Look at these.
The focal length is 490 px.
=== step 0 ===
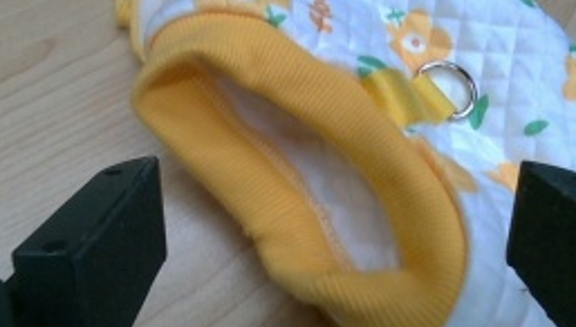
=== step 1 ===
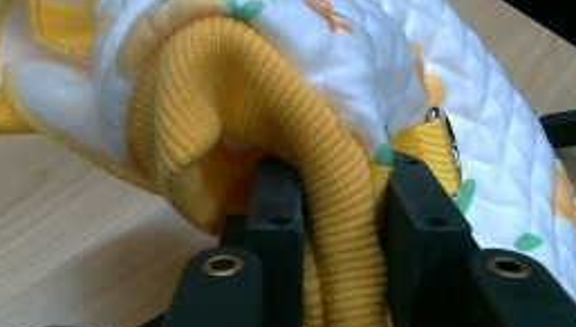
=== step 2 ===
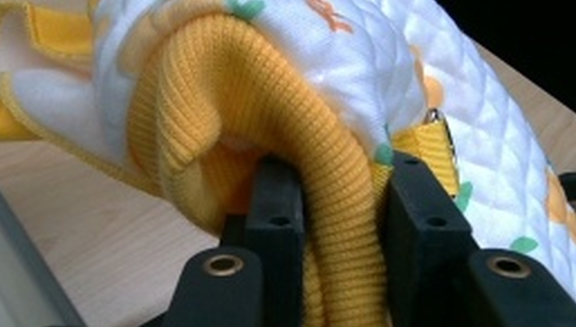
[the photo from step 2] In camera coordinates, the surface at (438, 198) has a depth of 3.2 inches.
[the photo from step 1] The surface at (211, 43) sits 3.3 inches from the camera.
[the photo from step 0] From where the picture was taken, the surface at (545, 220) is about 3.3 inches away.
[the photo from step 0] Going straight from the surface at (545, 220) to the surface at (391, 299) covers 1.6 inches.
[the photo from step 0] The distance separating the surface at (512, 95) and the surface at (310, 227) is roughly 3.7 inches.
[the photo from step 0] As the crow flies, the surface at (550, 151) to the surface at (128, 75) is 6.1 inches.
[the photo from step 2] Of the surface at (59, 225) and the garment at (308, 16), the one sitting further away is the surface at (59, 225).
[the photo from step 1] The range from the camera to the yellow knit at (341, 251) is 3.4 inches.
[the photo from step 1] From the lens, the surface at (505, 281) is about 2.6 inches away.
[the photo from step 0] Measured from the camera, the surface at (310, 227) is 5.5 inches away.
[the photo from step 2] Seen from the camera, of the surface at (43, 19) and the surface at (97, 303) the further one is the surface at (97, 303).
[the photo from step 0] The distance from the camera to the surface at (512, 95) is 7.0 inches.
